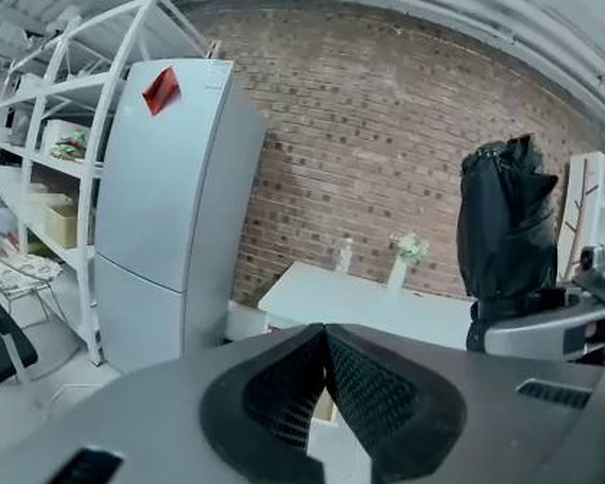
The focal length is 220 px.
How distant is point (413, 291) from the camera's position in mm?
1209

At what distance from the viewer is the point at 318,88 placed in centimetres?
110.8

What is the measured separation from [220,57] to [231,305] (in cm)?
167.7

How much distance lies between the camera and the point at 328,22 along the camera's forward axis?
1010 millimetres

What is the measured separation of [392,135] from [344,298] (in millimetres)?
936

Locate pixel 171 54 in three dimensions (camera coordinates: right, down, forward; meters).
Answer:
(-0.897, -1.203, 1.022)

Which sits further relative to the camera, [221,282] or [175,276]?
[221,282]

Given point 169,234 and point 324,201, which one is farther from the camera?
point 324,201

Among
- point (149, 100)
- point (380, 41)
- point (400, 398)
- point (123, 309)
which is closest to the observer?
point (400, 398)

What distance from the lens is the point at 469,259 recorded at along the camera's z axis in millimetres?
154

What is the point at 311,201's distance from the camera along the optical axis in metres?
1.231

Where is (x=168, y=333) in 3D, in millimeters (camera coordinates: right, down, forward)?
(-548, 380, 805)

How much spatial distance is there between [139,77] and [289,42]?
0.962m

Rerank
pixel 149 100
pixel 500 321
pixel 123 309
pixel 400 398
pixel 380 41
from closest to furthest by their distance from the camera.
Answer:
pixel 400 398 → pixel 500 321 → pixel 149 100 → pixel 123 309 → pixel 380 41

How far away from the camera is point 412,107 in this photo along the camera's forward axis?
1053 millimetres

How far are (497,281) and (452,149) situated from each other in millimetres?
1323

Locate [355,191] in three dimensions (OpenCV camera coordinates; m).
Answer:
(0.302, -0.285, 1.187)

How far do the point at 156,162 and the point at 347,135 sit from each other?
0.966 m

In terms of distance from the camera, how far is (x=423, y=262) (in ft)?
3.931

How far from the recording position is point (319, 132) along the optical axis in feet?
3.788

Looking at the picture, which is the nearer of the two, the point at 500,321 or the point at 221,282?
the point at 500,321

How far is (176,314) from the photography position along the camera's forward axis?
78.0 centimetres

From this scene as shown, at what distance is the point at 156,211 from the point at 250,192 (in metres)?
0.629
